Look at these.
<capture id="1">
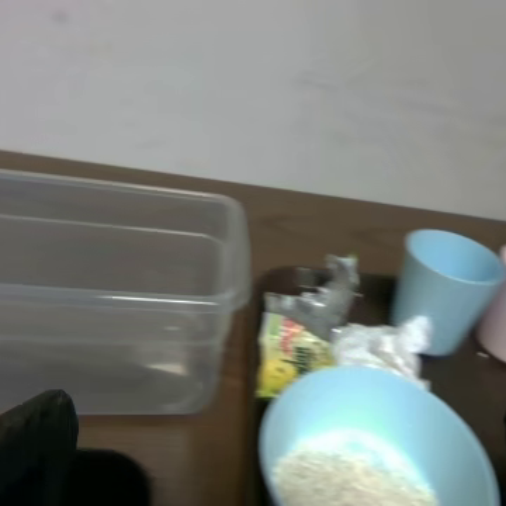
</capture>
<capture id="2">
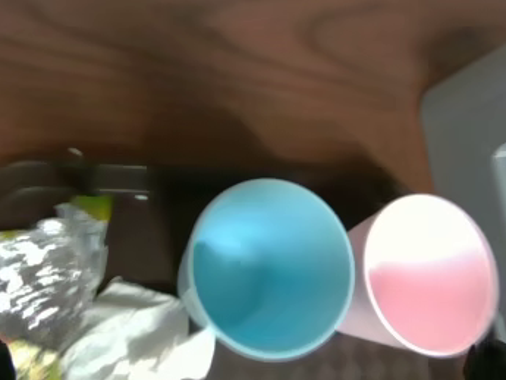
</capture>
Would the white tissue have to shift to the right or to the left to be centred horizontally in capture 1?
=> left
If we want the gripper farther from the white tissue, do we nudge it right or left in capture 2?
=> right
